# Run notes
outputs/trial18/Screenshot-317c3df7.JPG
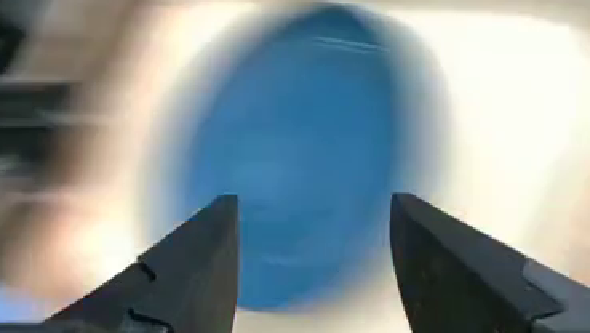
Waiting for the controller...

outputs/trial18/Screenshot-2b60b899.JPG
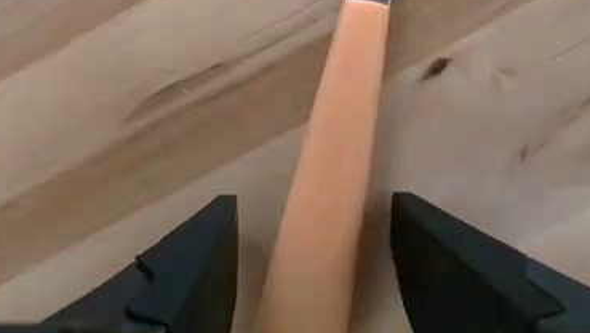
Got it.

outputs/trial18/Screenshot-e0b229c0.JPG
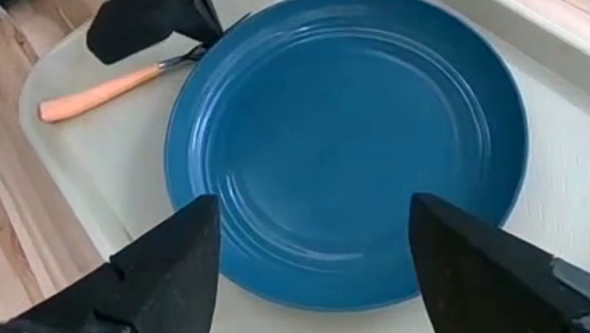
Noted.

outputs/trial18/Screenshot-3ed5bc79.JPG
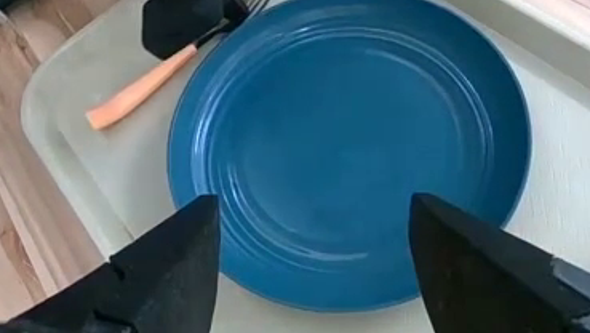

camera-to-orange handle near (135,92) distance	0.435 metres
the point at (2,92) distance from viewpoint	0.481 metres
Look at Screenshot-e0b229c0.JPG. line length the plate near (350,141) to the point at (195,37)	0.153 metres
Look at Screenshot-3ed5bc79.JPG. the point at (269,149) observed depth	0.388 metres
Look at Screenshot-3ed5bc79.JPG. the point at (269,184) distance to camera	0.377 metres
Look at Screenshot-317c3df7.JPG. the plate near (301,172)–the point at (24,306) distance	0.353 metres
